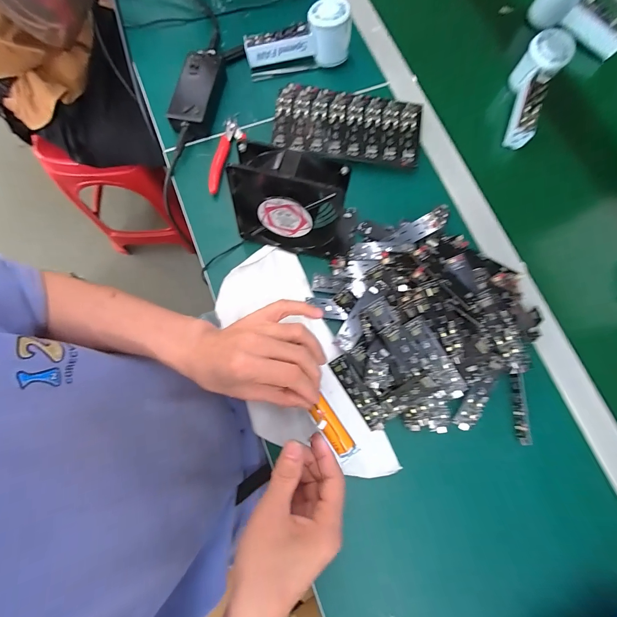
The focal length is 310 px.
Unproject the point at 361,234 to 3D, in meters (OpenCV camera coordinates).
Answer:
(0.070, -0.098, 0.413)

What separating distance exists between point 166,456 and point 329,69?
563mm

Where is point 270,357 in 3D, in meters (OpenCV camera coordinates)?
(-0.034, 0.044, 0.277)

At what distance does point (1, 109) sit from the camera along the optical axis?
66.4 cm

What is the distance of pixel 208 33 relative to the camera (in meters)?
0.476

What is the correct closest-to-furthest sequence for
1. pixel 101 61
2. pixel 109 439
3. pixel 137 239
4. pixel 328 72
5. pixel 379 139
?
pixel 109 439 < pixel 379 139 < pixel 328 72 < pixel 101 61 < pixel 137 239

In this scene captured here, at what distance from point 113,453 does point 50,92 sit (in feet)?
2.332

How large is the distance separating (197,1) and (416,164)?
0.452 meters

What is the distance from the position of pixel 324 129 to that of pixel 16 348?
416 mm

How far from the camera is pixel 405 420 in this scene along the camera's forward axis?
0.351 m

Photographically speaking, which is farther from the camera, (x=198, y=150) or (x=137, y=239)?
(x=137, y=239)

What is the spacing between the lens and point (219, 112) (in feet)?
1.482

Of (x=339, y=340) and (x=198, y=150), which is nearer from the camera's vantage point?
(x=339, y=340)

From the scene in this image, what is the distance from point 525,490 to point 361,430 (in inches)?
8.32

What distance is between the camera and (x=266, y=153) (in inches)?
12.38

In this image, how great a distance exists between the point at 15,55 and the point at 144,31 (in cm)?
28.6

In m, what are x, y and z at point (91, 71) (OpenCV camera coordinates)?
(-0.443, -0.483, 0.639)

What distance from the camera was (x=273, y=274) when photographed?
403 millimetres

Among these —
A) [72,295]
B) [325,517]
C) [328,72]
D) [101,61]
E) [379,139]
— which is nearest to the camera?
[325,517]

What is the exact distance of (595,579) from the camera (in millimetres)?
315

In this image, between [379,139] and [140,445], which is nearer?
[140,445]

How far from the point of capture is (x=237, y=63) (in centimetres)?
48.2

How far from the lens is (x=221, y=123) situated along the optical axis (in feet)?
1.471
